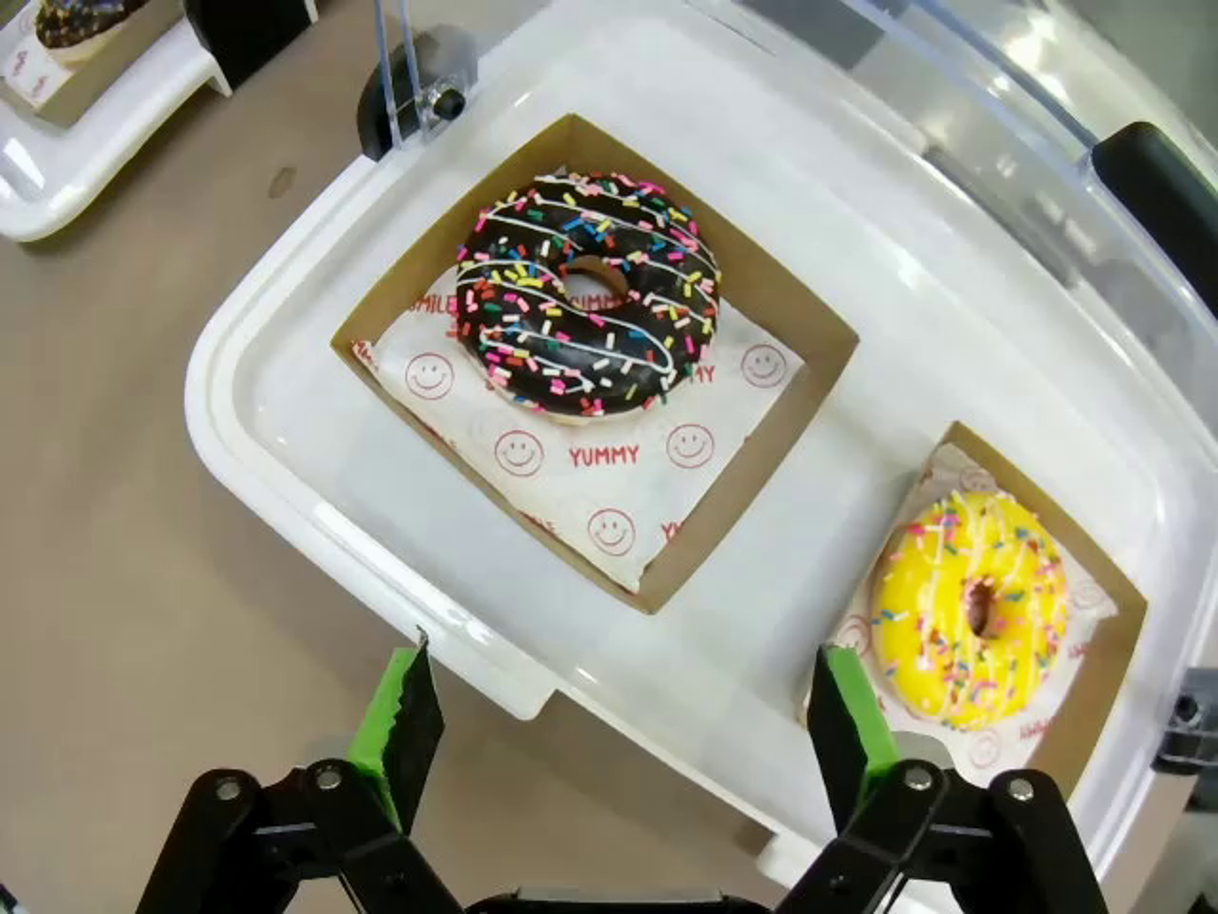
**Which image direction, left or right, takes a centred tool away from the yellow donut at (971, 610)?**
left

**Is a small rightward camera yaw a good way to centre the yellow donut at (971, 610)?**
yes

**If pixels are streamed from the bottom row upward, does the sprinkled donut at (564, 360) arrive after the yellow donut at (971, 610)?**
yes

